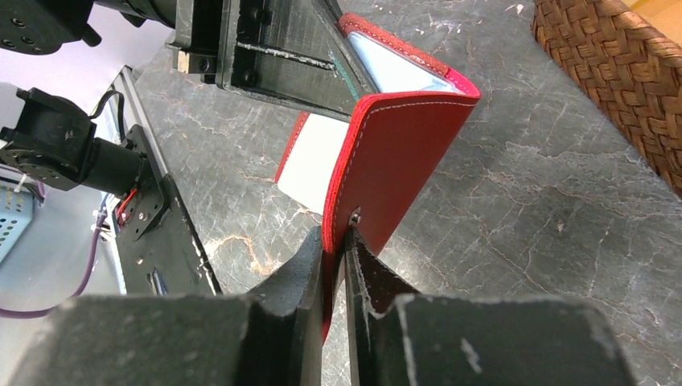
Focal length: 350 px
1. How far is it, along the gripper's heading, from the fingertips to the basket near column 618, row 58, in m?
0.060 metres.
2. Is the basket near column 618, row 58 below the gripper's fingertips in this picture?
No.
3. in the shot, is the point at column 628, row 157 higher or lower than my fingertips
The point at column 628, row 157 is higher in the shot.
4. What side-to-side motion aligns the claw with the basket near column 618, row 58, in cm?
Roughly 12.4 centimetres right.
